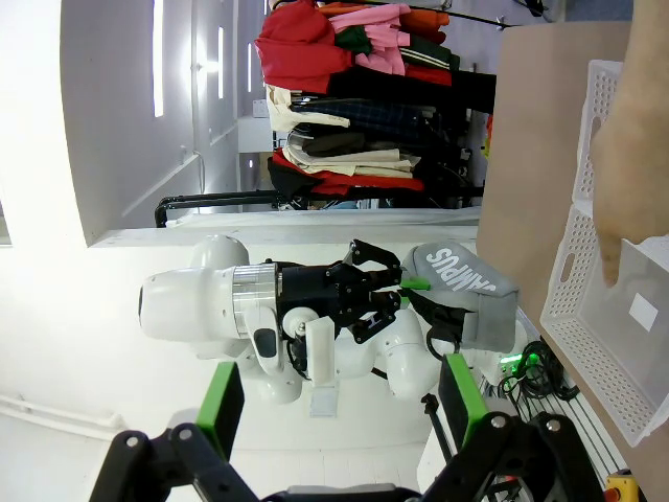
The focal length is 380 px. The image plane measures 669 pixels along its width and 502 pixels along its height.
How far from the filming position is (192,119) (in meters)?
3.713

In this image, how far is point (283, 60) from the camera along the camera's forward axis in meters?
1.555

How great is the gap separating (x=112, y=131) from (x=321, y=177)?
4.693ft

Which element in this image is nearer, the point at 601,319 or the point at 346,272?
the point at 346,272

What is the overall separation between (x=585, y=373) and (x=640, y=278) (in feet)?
0.513

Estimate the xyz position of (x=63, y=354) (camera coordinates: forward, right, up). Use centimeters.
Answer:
(224.2, -203.0, -71.7)

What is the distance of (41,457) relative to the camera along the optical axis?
2.416m

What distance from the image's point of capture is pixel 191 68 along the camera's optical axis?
11.476 ft

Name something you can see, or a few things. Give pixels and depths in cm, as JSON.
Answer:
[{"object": "wall", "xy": [105, 136], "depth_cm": 196.4}]

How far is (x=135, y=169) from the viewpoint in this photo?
8.033ft

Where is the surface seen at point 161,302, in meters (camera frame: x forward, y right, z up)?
(0.399, -0.199, -0.051)

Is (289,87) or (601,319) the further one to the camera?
(289,87)

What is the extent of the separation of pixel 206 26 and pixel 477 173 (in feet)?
11.620

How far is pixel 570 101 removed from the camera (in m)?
0.537

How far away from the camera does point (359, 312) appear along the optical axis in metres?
0.437

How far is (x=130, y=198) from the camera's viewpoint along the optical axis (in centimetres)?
238.8

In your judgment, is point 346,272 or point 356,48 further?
point 356,48

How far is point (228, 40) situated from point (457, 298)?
5778 mm
